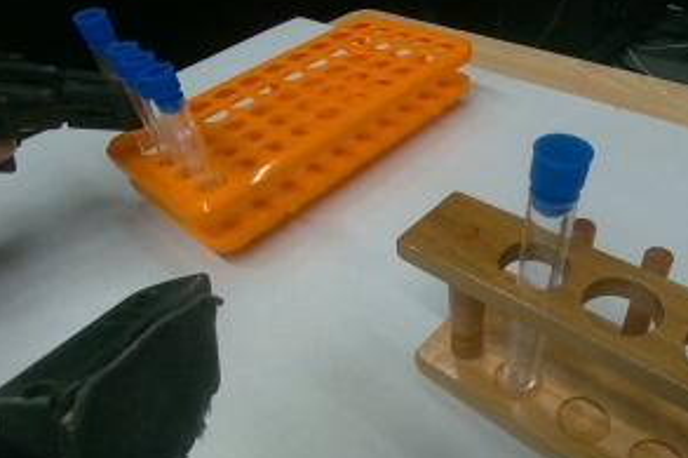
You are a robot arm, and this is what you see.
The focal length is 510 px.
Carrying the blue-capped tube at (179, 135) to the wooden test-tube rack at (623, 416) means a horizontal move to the right in the frame.
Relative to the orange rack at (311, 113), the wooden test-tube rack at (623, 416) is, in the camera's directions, 0.148 metres right, 0.157 metres down and 0.132 metres back.
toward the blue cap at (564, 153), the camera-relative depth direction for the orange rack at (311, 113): closer
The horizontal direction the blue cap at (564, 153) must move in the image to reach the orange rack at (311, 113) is left.
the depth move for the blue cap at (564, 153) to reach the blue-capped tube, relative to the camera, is farther
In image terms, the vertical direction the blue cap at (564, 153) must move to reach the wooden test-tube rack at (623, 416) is down.
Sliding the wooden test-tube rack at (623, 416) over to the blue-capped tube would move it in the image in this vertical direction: up.
